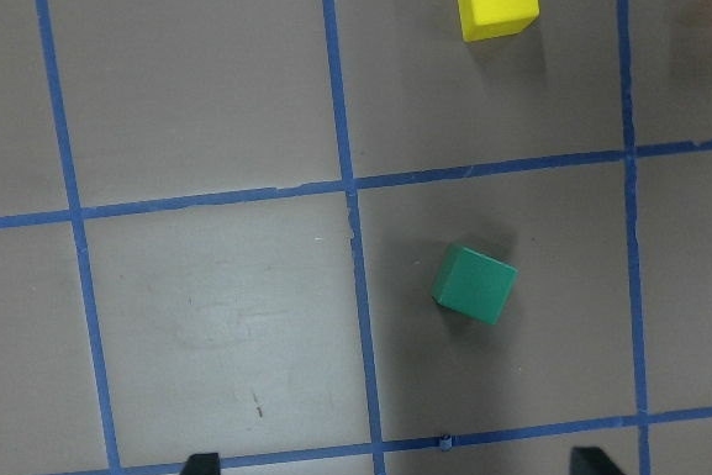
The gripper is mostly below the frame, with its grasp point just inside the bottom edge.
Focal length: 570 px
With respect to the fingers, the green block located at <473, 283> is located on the right.
